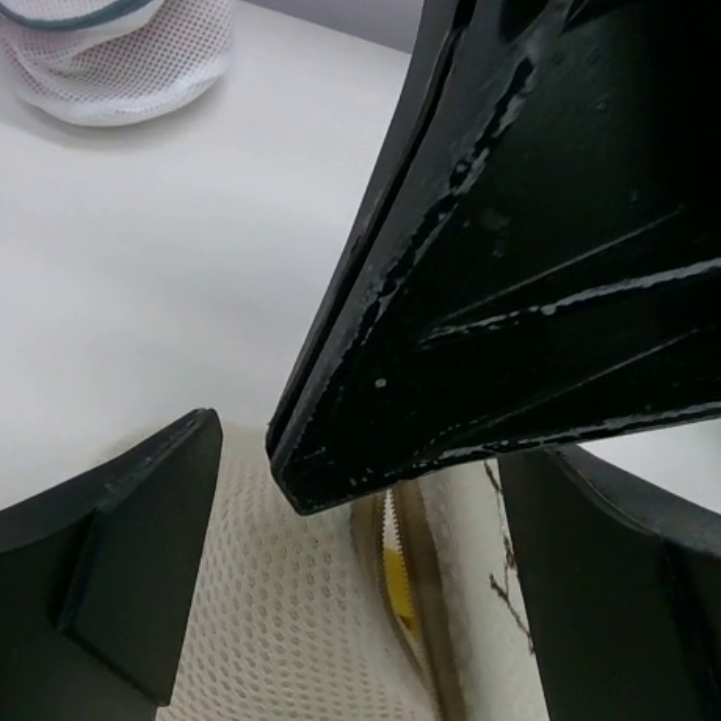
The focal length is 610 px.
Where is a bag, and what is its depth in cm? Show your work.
Pixel: (104, 46)
Opposite edges: (0, 47), (231, 47)
Size in the image = 231 - 0 = 231 px
True size: about 15.7 cm
Depth = focal length * true size / size in the image = 610 * 15.7 / 231 = 41.5 cm
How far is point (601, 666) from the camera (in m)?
0.086
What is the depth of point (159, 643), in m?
0.107
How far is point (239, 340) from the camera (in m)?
0.393
